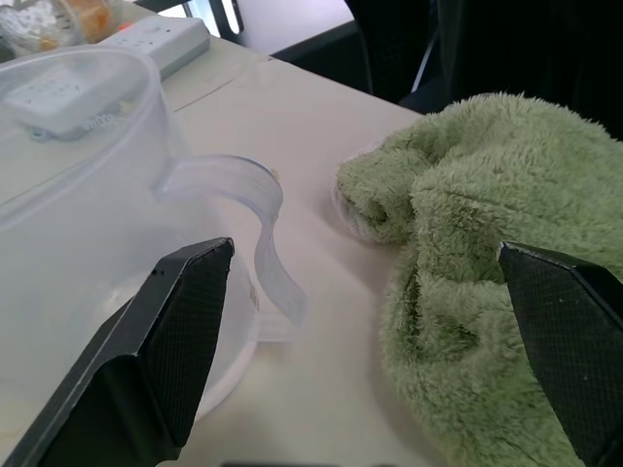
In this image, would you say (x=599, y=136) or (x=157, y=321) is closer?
(x=157, y=321)

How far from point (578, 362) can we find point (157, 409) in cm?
7.3

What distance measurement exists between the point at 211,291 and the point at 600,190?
11.6 cm

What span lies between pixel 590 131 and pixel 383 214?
78 millimetres

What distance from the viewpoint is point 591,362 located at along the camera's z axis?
0.215 feet

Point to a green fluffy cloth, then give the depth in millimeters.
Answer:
(487, 243), 120 millimeters

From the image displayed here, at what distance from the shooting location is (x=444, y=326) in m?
0.123

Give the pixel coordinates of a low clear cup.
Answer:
(89,243)

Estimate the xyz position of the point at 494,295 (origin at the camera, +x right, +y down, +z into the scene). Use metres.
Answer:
(0.054, 0.018, 0.110)

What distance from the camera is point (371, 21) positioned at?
79.3 centimetres

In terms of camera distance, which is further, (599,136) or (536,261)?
(599,136)

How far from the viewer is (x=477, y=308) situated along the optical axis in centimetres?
11.2

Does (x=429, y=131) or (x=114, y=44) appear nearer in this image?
(x=429, y=131)

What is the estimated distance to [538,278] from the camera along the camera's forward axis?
0.082 m

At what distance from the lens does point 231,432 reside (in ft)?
0.449

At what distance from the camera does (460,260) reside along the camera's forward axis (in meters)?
0.124

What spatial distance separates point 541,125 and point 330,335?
0.107m

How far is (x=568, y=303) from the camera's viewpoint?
72mm

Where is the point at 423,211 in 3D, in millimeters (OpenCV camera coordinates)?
(39, -7, 130)
